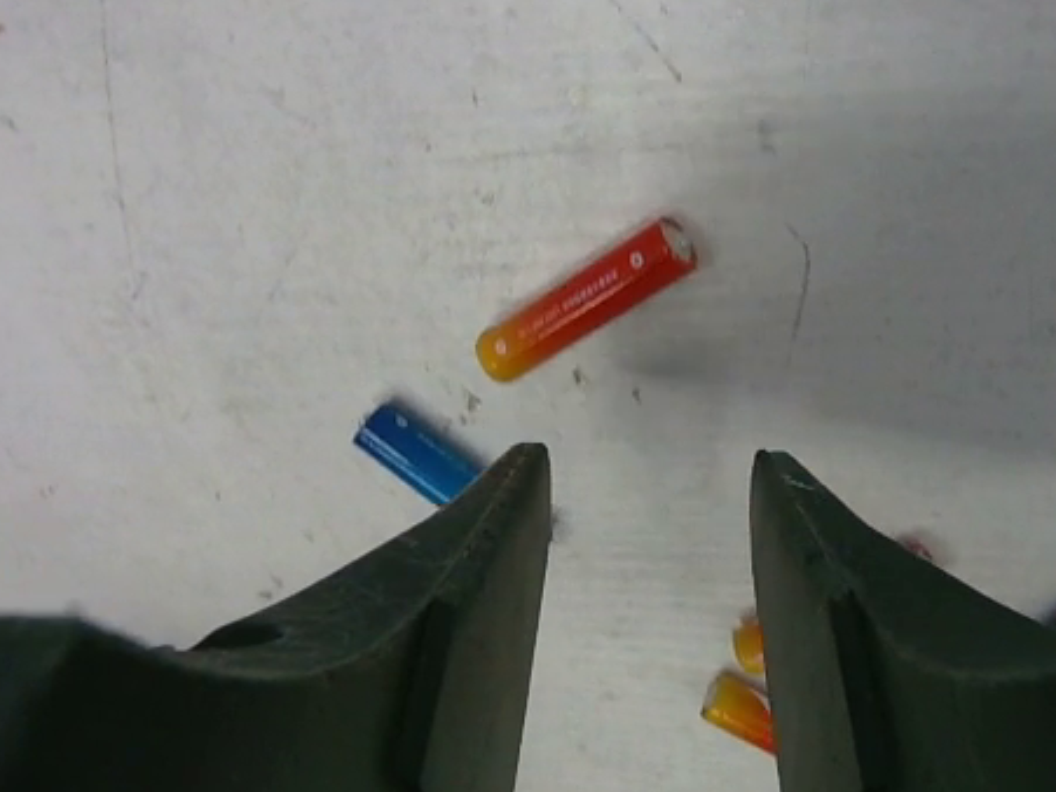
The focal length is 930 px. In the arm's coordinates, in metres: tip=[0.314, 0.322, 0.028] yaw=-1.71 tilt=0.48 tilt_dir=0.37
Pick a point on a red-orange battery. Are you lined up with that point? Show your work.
Red-orange battery: pixel (647, 261)
Going straight down, the gripper lands at: (677, 402)
Offset right in the image ~ -0.003 m
Offset up in the image ~ 0.030 m
Image right, in the arm's axes = (cos(yaw), sin(yaw)) = (cos(-1.71), sin(-1.71)) = (-0.139, -0.990)
Image up, in the arm's axes = (-sin(yaw), cos(yaw)) = (0.990, -0.139)
Move = offset right * image right + offset up * image up = -0.003 * (-0.139, -0.990) + 0.030 * (0.990, -0.139) = (0.030, -0.001) m
Goal = tip + move = (0.314, 0.322) + (0.030, -0.001) = (0.344, 0.321) m
Length of the move = sqrt(0.030**2 + (-0.001)**2) = 0.030 m
Lined up (within 0.02 m)? 0.030 >= 0.02, so no
